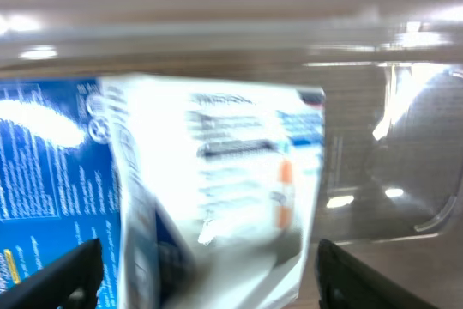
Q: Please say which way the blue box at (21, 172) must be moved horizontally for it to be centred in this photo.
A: right
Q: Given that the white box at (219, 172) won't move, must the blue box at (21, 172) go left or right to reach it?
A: right
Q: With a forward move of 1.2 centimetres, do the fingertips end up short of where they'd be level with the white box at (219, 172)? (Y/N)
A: Y
